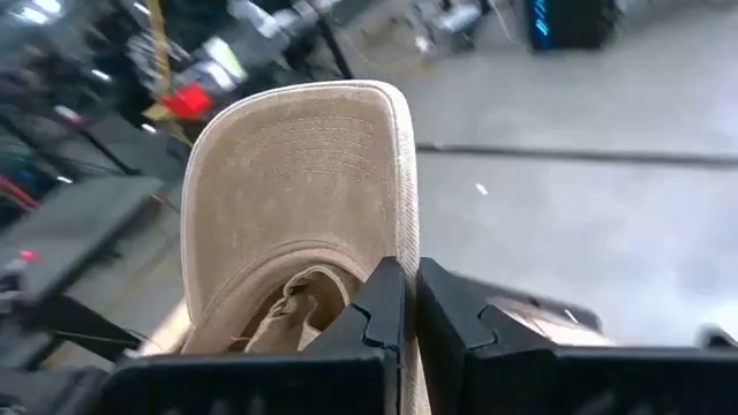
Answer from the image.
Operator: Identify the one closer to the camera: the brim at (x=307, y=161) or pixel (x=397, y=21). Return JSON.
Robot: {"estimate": "brim at (x=307, y=161)"}
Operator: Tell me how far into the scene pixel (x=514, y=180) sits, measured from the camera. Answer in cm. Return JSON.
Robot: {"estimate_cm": 186.7}
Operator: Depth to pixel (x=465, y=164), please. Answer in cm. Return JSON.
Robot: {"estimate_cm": 211.5}
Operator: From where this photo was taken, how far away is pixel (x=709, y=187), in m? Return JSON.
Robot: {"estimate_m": 1.399}
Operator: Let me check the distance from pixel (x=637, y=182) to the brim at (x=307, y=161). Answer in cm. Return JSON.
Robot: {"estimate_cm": 179.1}
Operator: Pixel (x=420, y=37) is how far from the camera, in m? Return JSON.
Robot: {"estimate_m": 3.662}
